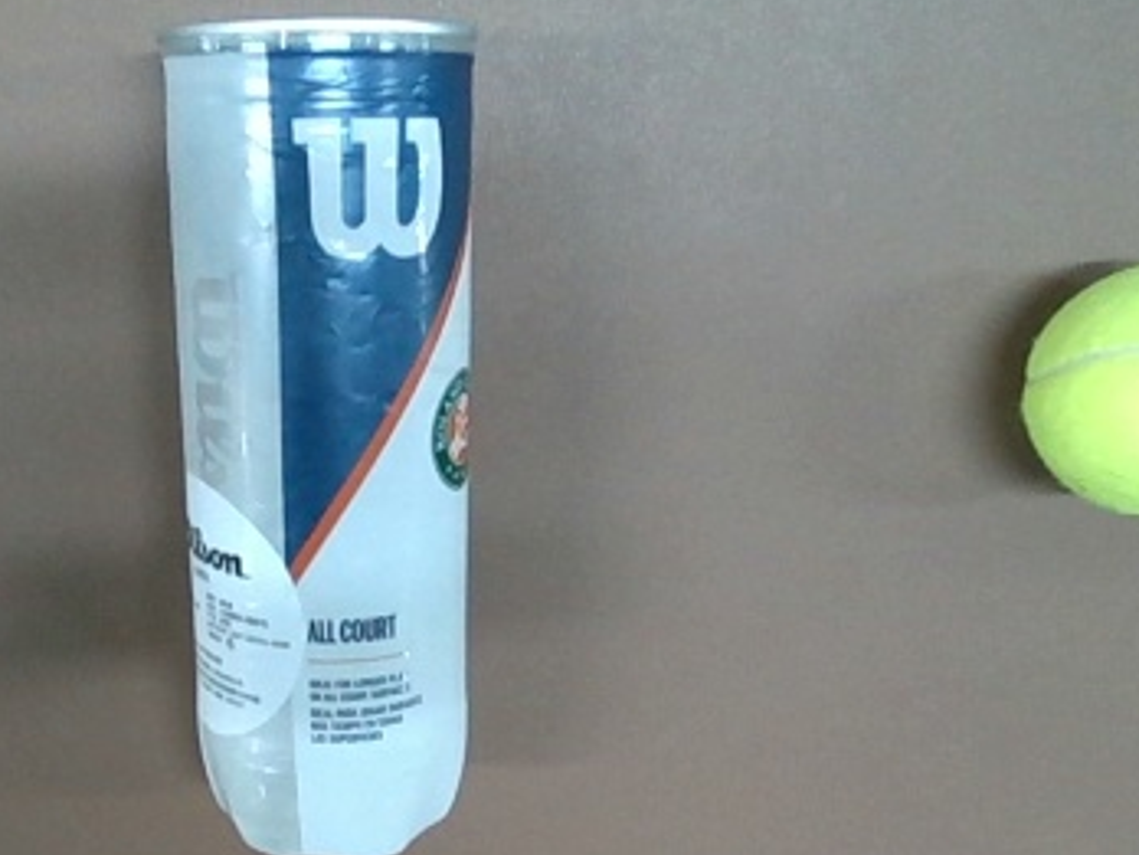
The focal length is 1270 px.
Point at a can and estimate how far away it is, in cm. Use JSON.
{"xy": [315, 132], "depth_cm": 27.3}
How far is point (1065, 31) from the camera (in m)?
0.33
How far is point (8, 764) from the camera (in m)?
0.41
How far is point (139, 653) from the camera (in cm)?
39.3
